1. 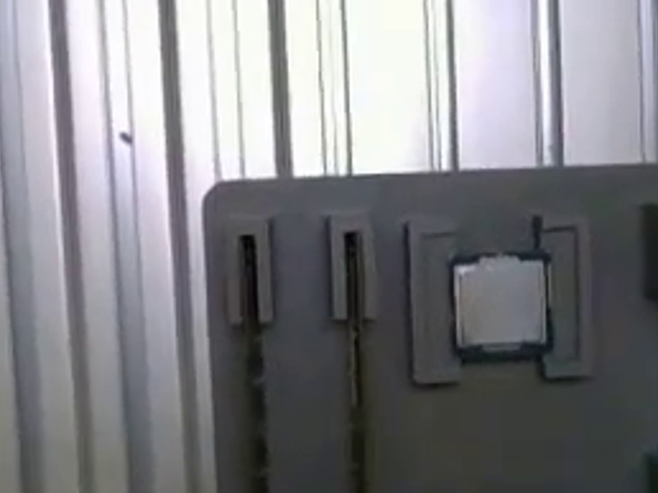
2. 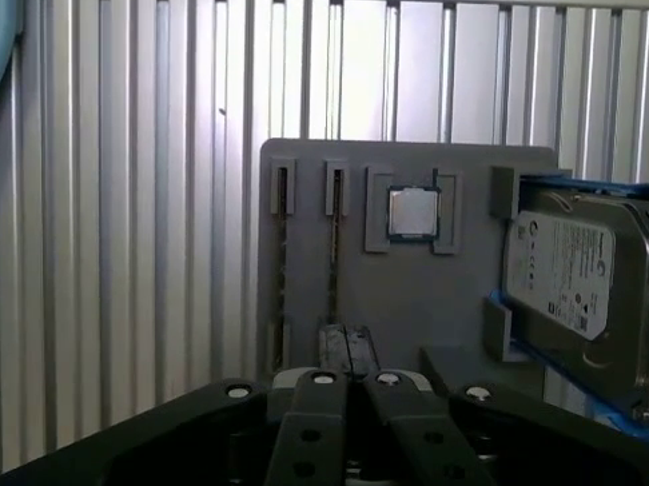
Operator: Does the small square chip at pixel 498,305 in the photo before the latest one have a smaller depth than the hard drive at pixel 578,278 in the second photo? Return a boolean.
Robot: False
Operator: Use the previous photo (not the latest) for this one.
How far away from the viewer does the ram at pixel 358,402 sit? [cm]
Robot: 36.6
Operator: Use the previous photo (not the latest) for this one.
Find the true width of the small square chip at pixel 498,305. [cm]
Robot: 3.4
